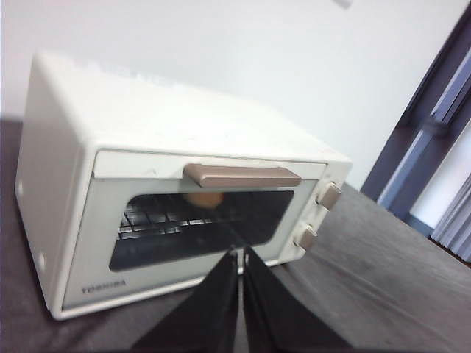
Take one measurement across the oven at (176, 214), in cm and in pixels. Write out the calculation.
Actual size ≈ 40.0 cm
Edge pixels: (15, 177), (308, 244)
Size in the image = √((308 - 15)² + (244 - 177)²) = 301 px
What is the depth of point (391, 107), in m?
1.527
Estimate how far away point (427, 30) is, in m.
1.364
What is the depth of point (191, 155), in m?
0.289
